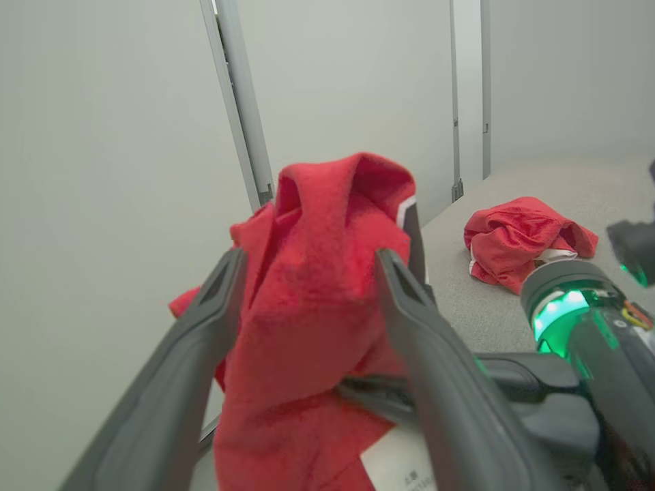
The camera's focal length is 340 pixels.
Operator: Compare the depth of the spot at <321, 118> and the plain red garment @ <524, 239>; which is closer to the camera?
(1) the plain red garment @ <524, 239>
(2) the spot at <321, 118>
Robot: 1
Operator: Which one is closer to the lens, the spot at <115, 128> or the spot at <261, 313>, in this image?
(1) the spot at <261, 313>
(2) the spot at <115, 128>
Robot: 1
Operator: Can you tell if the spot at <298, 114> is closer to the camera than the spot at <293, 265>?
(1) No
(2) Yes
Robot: 1
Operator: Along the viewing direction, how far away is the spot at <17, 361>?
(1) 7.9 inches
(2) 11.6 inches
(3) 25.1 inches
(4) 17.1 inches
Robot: 4
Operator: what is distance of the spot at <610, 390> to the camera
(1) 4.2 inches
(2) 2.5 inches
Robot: 1
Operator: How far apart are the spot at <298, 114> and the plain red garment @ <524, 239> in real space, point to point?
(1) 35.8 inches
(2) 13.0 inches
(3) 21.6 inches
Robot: 3
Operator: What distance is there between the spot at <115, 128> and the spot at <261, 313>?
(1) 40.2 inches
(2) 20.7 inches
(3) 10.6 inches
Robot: 2
